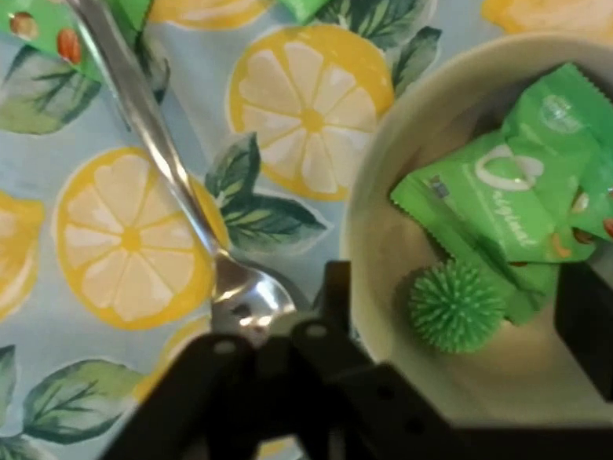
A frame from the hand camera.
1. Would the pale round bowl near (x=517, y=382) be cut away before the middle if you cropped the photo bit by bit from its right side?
yes
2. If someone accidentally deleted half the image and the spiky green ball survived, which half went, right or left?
left
